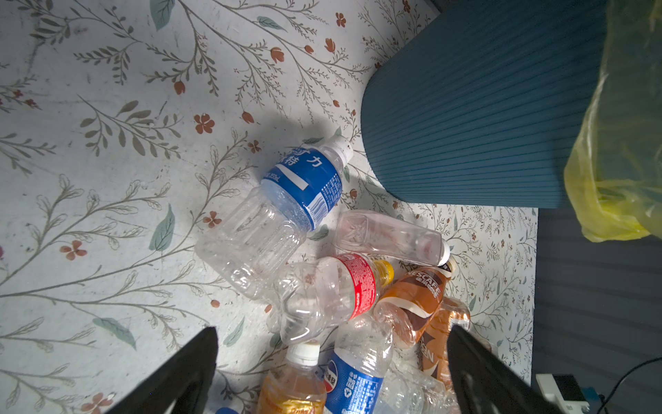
What's the depth to point (551, 164)? Answer in a sentence.
The camera is separated from point (551, 164) by 16.4 centimetres.
Depth to point (62, 233), please. Answer in a sentence.
The picture puts point (62, 233) at a depth of 15.8 centimetres.
For this image, determine the depth of point (295, 60). Answer in a sentence.
Measured from the camera, point (295, 60) is 25.5 centimetres away.
At what distance from the camera does point (392, 132) appear? Answer in a sentence.
Looking through the camera, point (392, 132) is about 26.4 centimetres away.
